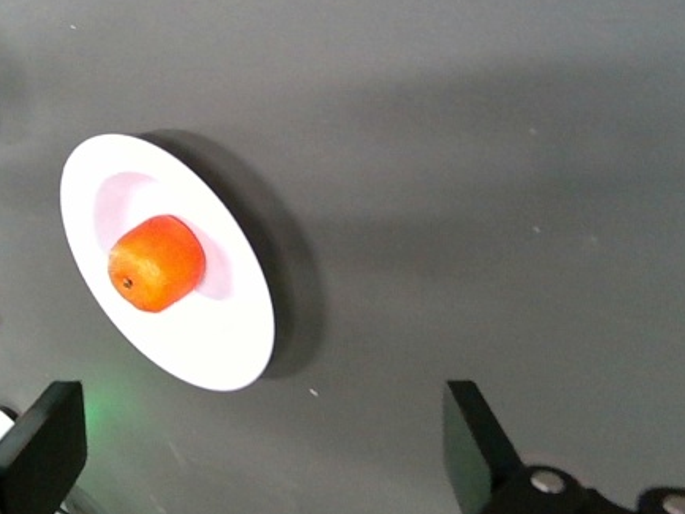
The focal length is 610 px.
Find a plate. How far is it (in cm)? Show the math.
Pixel: (212, 340)
Endpoints: (86, 141), (248, 384)
Apparent size = sqrt((248 - 86)^2 + (384 - 141)^2) = 292 px
Physical size ≈ 21.3 cm
Depth = focal length * physical size / apparent size = 610 * 21.3 / 292 = 44.5 cm
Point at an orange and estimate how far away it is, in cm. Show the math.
Pixel: (155, 263)
Endpoints: (118, 289), (195, 237)
Apparent size = sqrt((195 - 118)^2 + (289 - 237)^2) = 93 px
Physical size ≈ 6.8 cm
Depth = focal length * physical size / apparent size = 610 * 6.8 / 93 = 44.6 cm
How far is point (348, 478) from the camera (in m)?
0.492
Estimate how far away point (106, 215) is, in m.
0.496
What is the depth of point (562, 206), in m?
0.298
